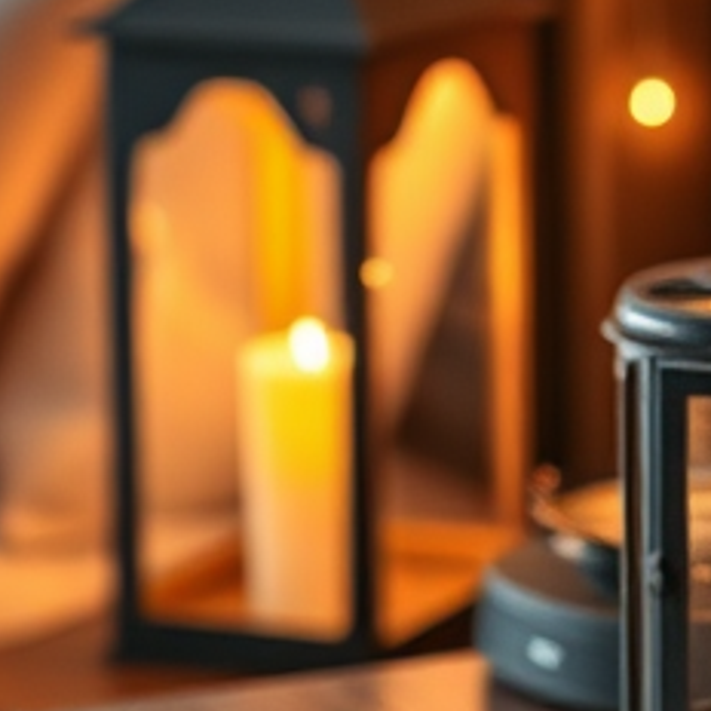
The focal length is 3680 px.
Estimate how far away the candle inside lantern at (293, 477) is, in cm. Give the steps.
Edges: (295, 318), (293, 634)
Actual span ≈ 18.0 cm
Span in pixels = √((295 − 293)² + (634 − 318)²) = 316 px
Distance from the camera = focal length × actual span ÷ span in pixels = 3680 × 18.0 ÷ 316 = 209.6 cm
